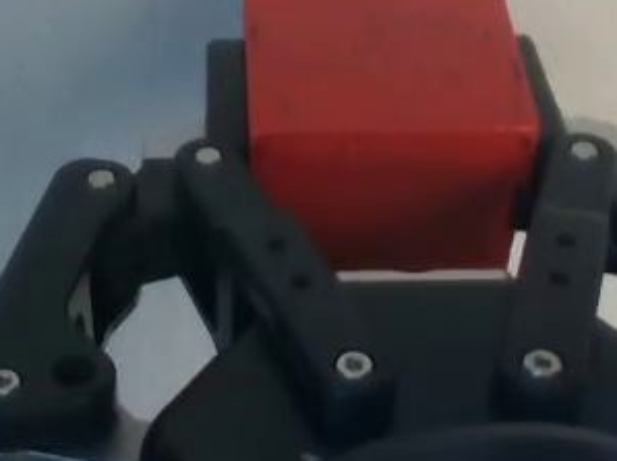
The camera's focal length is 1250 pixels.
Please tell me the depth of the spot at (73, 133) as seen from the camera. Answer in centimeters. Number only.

33.2

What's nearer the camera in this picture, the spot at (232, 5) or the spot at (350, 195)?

spot at (350, 195)

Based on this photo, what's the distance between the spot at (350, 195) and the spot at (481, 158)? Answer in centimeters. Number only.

2.0

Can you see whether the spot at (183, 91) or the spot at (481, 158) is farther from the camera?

spot at (183, 91)

